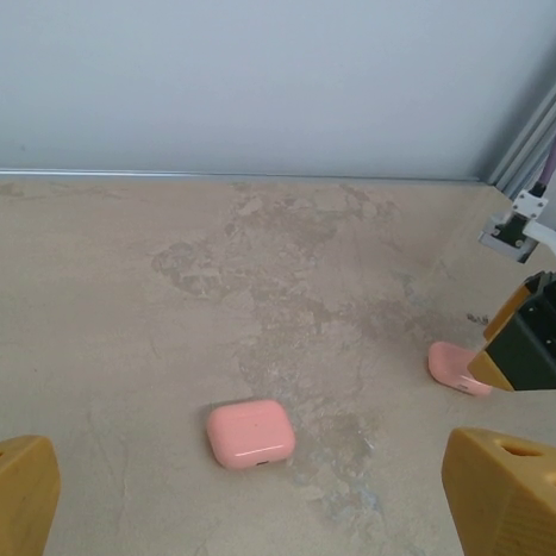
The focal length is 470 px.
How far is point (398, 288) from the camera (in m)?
0.519
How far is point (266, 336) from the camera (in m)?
0.414
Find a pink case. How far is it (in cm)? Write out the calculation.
Position in the image: (251, 433)
Edges: (210, 442), (289, 424)
Size in pixels = √((289 - 210)² + (442 - 424)²) = 81 px
Real size ≈ 5.8 cm
Depth = focal length × real size / size in pixels = 470 × 5.8 / 81 = 33.7 cm
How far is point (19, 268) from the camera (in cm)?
39.7
